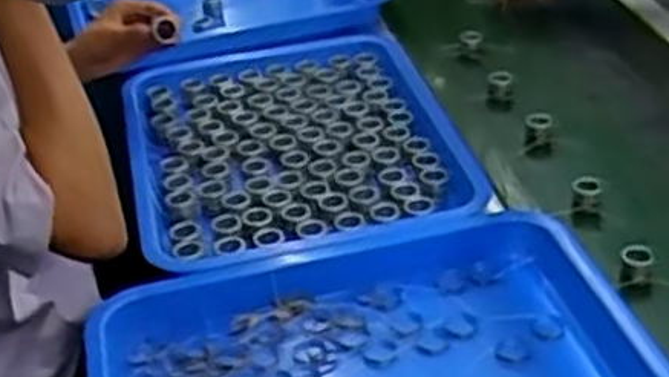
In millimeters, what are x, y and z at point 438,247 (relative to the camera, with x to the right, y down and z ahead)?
(83, 47, 843)

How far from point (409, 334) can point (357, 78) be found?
36.0 cm

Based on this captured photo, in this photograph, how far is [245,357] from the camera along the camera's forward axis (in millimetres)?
764

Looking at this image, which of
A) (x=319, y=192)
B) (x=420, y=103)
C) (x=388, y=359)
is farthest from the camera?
(x=420, y=103)

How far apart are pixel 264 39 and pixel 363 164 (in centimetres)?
30.9

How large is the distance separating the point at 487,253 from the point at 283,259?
0.161 m

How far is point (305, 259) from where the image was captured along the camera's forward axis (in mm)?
831

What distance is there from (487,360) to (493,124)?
353 millimetres

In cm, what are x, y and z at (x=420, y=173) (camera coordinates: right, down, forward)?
(7.5, -1.3, 92.2)

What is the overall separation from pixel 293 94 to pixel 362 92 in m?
0.068

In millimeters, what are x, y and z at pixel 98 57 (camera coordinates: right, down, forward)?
(-224, -124, 1018)

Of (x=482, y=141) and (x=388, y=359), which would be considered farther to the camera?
(x=482, y=141)

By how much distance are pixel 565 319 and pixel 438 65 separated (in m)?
0.480

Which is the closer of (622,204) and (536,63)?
(622,204)

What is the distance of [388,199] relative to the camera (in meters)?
0.892

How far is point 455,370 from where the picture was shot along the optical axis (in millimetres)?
748

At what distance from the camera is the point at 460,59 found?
117.2 centimetres

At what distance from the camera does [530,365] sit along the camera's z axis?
0.746 metres

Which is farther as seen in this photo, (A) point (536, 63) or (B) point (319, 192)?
(A) point (536, 63)

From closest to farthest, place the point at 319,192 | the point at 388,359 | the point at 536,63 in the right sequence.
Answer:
the point at 388,359, the point at 319,192, the point at 536,63

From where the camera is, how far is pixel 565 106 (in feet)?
3.408

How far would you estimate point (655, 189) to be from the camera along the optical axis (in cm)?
92.5

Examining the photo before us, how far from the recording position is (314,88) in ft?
3.462
